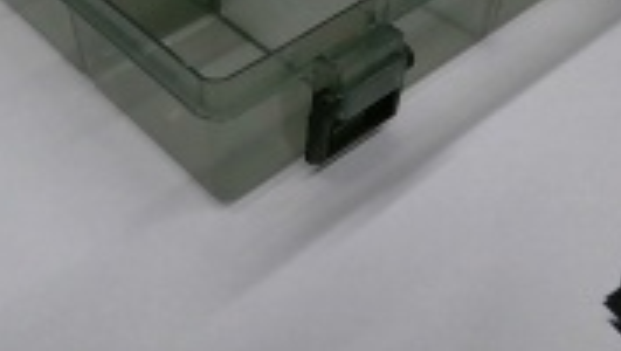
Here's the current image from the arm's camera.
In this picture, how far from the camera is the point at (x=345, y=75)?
Around 17.2 cm.
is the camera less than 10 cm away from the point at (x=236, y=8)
No
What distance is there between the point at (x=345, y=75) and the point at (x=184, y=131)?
Around 3.9 cm.
